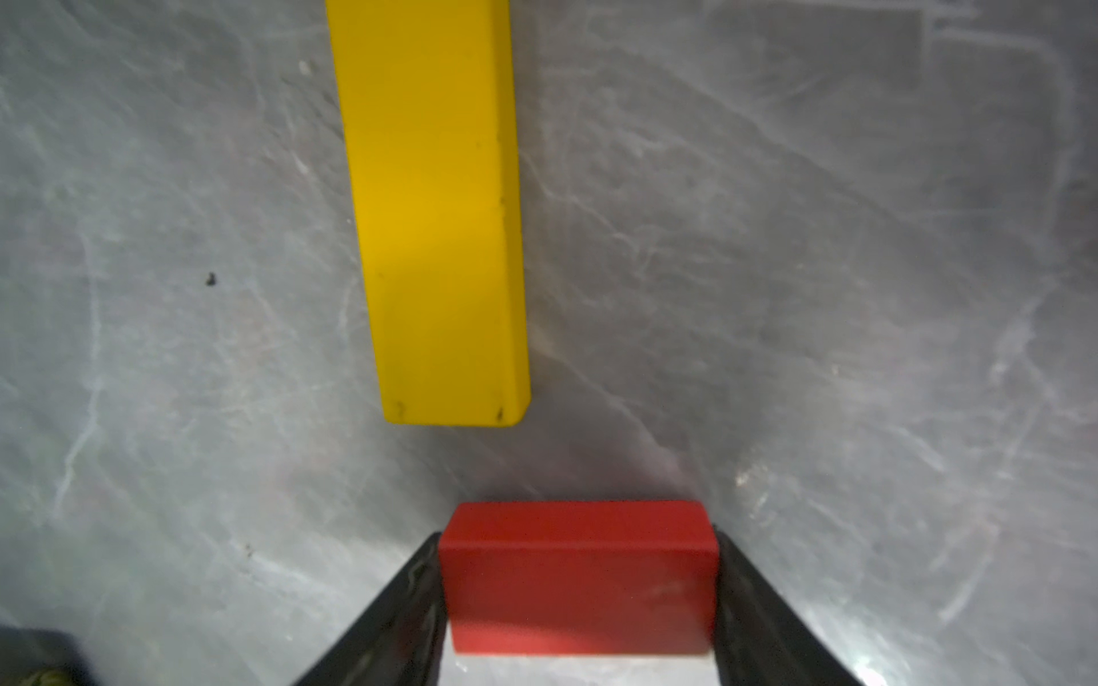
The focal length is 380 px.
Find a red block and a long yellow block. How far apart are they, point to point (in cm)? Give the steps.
Red block: pixel (562, 577), depth: about 8.2 cm
Long yellow block: pixel (425, 79), depth: about 6.8 cm
Gap across the image: about 9.4 cm
Depth gap = 8.2 - 6.8 = 1.4 cm
Total distance = sqrt(gap across the image^2 + depth gap^2) = sqrt(9.4^2 + 1.4^2) = 9.5 cm
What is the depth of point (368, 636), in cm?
7.1
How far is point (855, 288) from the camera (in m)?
0.082
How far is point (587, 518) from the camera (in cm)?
8.7
